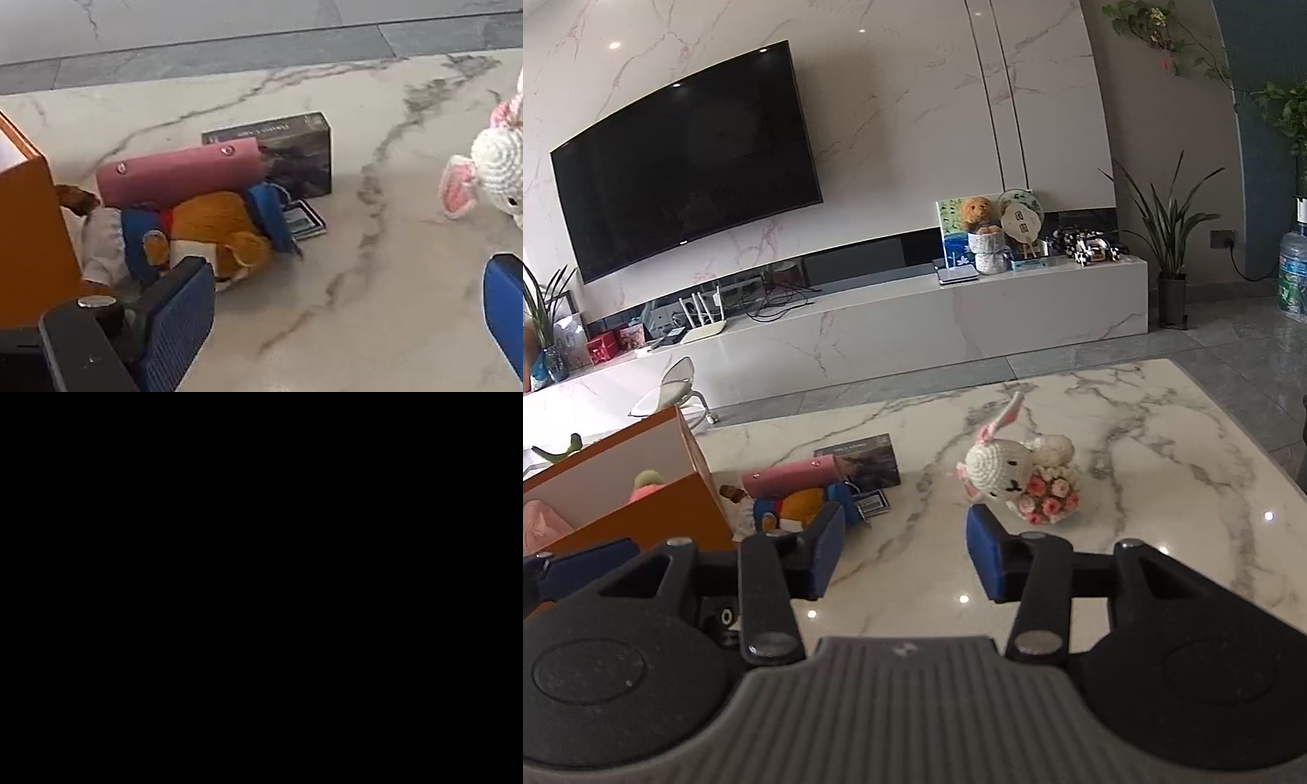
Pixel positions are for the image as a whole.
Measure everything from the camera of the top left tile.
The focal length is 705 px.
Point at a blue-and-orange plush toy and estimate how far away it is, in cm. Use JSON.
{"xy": [205, 233], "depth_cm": 38.6}
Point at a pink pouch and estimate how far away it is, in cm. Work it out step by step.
Location: (177, 177)
Edges: (98, 192), (266, 162)
Apparent size = sqrt((266 - 98)^2 + (192 - 162)^2) = 171 px
Real size ≈ 10.6 cm
Depth = focal length * real size / apparent size = 705 * 10.6 / 171 = 43.7 cm
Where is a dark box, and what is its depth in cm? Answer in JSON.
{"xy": [280, 144], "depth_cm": 47.5}
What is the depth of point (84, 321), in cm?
9.3
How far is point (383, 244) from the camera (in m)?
0.46
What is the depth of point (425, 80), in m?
0.66
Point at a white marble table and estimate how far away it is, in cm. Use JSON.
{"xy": [398, 322], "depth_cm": 40.0}
